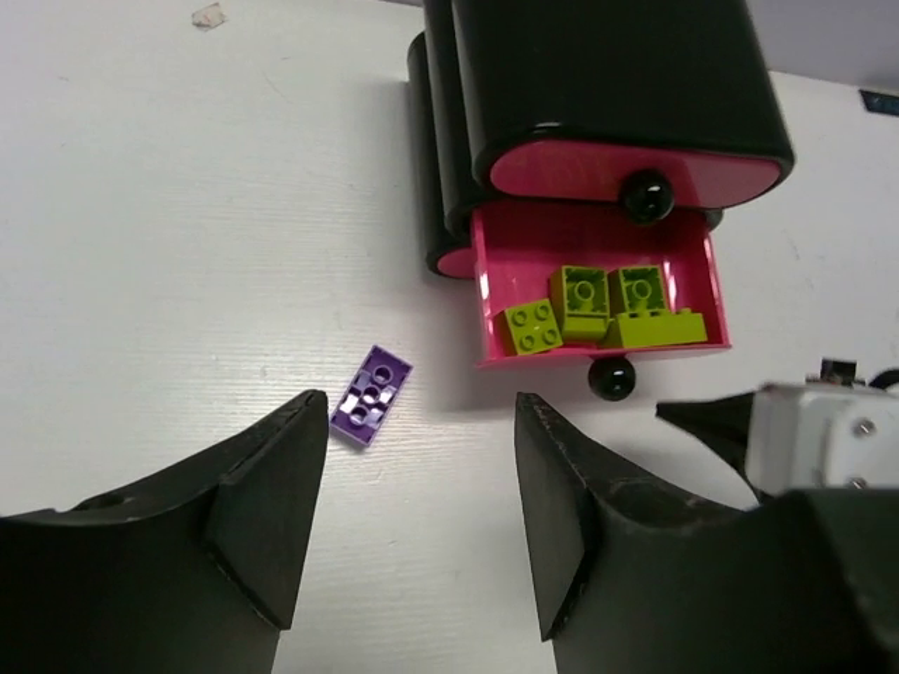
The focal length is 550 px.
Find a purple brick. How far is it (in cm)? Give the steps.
Position in the image: (372, 392)
Edge pixels: (347, 435), (393, 356)
Span in the image = √((393 − 347)² + (435 − 356)²) = 91 px
Physical span ≈ 6.2 cm
Distance from the camera = focal length × physical span / span in the image = 550 × 6.2 / 91 = 37.5 cm
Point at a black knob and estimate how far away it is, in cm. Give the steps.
Position in the image: (648, 195)
Edge pixels: (631, 175), (662, 217)
Span in the image = √((662 − 631)² + (217 − 175)²) = 52 px
Physical span ≈ 2.9 cm
Distance from the camera = focal length × physical span / span in the image = 550 × 2.9 / 52 = 30.7 cm
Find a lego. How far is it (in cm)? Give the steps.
Position in the image: (579, 288)
Edge pixels: (552, 304), (608, 304)
Span in the image = 608 − 552 = 56 px
Physical span ≈ 3.8 cm
Distance from the camera = focal length × physical span / span in the image = 550 × 3.8 / 56 = 37.3 cm
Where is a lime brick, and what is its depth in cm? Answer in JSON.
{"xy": [660, 329], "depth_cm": 35.3}
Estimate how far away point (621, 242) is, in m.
0.393
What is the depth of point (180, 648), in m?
0.072
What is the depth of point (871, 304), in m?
0.545
